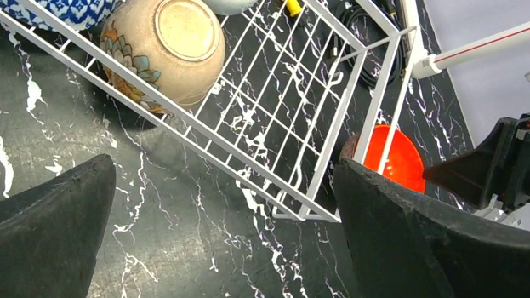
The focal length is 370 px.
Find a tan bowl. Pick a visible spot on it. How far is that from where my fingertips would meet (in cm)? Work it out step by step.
Where the fingertips would meet: pixel (223, 161), depth ≈ 14.9 cm
Tan bowl: pixel (162, 37), depth ≈ 28.8 cm
Forward = object depth − fingertip depth = 28.8 − 14.9 = 13.9 cm
Right of the fingertips ≈ -5.0 cm
Down from the fingertips ≈ -8.1 cm
Distance = √(forward² + right² + down²) = √(13.9² + (-5.0)² + (-8.1)²) = 16.8 cm
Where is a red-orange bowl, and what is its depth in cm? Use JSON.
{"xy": [404, 164], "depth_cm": 49.1}
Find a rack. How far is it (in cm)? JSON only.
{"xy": [244, 131], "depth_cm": 44.0}
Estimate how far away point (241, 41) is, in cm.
46.6
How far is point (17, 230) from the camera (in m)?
0.080
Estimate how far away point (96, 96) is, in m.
0.360
